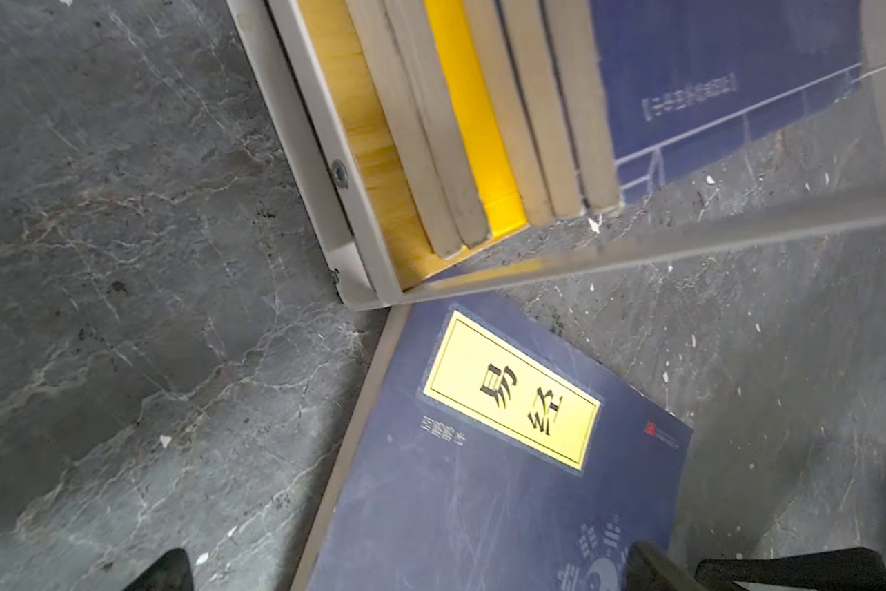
Looking at this photo, which side of the navy book at pixel <726, 5> holds the blue book at pixel <510, 462>, right or left? Left.
To stack the blue book at pixel <510, 462> on top of the navy book at pixel <726, 5>, which way across the picture must the blue book at pixel <510, 462> be moved, right or left? Right.
